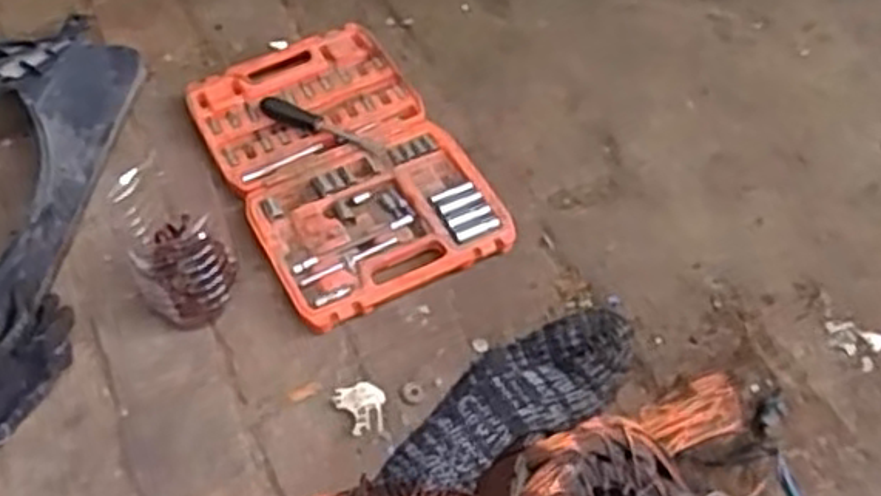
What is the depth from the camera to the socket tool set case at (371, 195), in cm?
110.0
